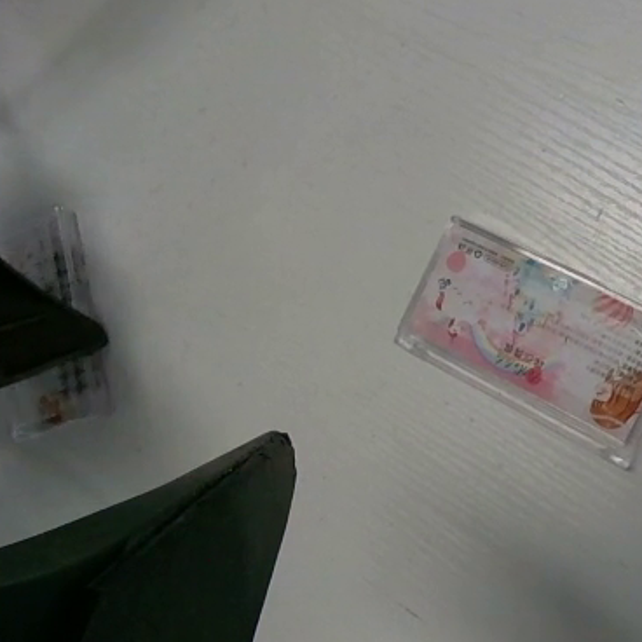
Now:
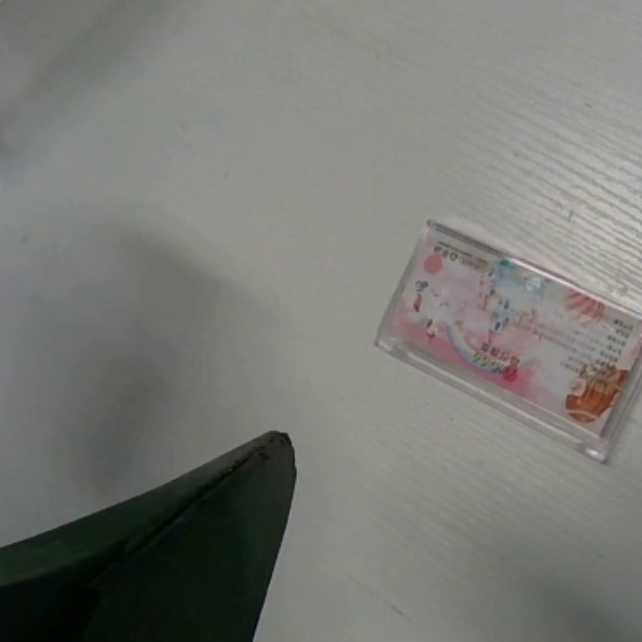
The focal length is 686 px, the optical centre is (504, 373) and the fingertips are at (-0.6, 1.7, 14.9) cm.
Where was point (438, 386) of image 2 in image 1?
[459, 386]
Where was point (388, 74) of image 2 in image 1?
[414, 63]
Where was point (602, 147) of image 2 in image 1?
[634, 144]
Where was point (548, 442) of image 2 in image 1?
[571, 447]
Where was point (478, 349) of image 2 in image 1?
[502, 350]
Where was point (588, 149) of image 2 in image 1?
[619, 146]
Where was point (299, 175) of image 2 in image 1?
[319, 165]
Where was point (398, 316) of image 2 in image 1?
[419, 314]
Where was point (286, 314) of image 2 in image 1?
[303, 309]
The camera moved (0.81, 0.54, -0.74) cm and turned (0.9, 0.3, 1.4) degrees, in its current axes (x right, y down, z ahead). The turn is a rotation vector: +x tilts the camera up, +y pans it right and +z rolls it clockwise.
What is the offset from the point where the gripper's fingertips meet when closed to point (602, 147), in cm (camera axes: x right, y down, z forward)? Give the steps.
Same point in image 1: (634, 144)
Lens distortion: small
Corrected for the turn = (634, 144) rotated by (-0.9, -0.3, -1.4) degrees = (624, 153)
Disparity in x = 624 - 602 = 22 px
Pixels from centre = 624 - 504 = 120 px
Depth = (focal length * move right - pixels from centre * move ahead) / disparity = (686 * 0.81 - 120 * (-0.74)) / 22 = (555.66 - (-88.8)) / 22 = 644.46 / 22 = 29.3 cm
Right of the camera = (x - centre x) * depth / focal length = (602 - 504) * 29.3 / 686 = 4.2 cm
Down from the camera = (y - centre y) * depth / focal length = (147 - 373) * 29.3 / 686 = -9.7 cm
From the fingertips = (right, down, depth) - fingertips = (4.2, -9.7, 29.3) - (-0.6, 1.7, 14.9) = (4.8, -11.4, 14.4) cm
Would closing now pinch that exact spot? no
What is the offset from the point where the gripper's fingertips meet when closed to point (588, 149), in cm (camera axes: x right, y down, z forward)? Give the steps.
Same point in image 1: (619, 146)
Lens distortion: small
Corrected for the turn = (619, 146) rotated by (-0.9, -0.3, -1.4) degrees = (609, 155)
Disparity in x = 609 - 588 = 21 px
Pixels from centre = 609 - 504 = 105 px
Depth = (focal length * move right - pixels from centre * move ahead) / disparity = (686 * 0.81 - 105 * (-0.74)) / 21 = (555.66 - (-77.7)) / 21 = 633.36 / 21 = 30.2 cm
Right of the camera = (x - centre x) * depth / focal length = (588 - 504) * 30.2 / 686 = 3.7 cm
Down from the camera = (y - centre y) * depth / focal length = (149 - 373) * 30.2 / 686 = -9.9 cm
From the fingertips = (right, down, depth) - fingertips = (3.7, -9.9, 30.2) - (-0.6, 1.7, 14.9) = (4.3, -11.6, 15.3) cm
Would closing now pinch that exact spot? no
